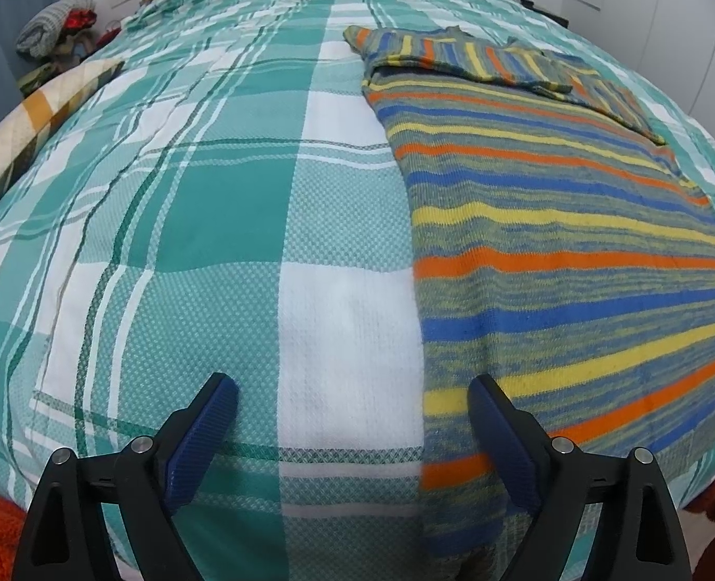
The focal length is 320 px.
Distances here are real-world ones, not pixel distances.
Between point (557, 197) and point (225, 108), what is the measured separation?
0.827 feet

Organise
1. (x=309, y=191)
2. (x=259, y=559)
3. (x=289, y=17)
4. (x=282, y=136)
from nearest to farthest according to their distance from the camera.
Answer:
1. (x=259, y=559)
2. (x=309, y=191)
3. (x=282, y=136)
4. (x=289, y=17)

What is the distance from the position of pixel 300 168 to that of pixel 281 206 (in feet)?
0.107

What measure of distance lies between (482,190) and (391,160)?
0.186 ft

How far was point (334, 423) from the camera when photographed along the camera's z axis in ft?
0.356

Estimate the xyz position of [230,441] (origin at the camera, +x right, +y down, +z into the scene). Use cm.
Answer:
(-4.6, 5.6, 10.3)

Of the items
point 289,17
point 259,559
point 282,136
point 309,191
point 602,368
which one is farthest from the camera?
point 289,17

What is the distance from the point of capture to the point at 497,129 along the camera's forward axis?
19.6cm

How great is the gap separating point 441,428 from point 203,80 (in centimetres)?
37.2

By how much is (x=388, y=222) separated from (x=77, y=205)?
8.83 inches

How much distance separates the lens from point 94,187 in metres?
0.174

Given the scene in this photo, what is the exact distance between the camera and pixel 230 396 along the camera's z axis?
0.343 feet

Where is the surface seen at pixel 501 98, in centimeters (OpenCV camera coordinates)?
(12.9, -17.0, 22.9)

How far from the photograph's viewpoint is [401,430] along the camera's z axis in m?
0.108

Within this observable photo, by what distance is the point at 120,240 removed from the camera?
144mm

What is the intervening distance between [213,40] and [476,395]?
58.0cm

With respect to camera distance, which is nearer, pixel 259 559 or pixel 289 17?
pixel 259 559

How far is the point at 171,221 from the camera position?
15.1cm

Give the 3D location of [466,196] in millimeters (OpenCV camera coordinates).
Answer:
(56, -48, 155)

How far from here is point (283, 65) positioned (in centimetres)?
27.0

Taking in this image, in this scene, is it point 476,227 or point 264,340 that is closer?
point 264,340

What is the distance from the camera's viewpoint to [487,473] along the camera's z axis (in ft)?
0.310

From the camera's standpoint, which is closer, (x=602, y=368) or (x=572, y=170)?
(x=602, y=368)
